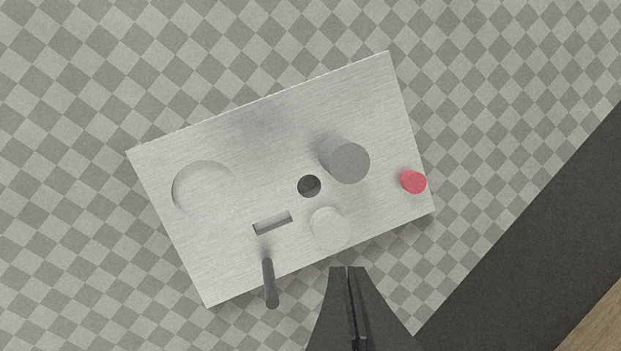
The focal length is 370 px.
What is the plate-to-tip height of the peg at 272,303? 6 cm
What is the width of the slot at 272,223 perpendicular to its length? 1 cm
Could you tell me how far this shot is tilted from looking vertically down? 16°
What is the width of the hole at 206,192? 5 cm
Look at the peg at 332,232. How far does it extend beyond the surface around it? 2 cm
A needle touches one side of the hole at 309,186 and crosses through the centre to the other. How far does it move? 2 cm
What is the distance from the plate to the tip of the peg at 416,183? 1 cm
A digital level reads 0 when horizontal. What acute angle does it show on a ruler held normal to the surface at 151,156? 90°
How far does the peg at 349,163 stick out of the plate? 4 cm
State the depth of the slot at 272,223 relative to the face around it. 1 cm
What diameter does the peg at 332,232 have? 3 cm
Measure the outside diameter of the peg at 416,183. 2 cm
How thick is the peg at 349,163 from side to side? 3 cm
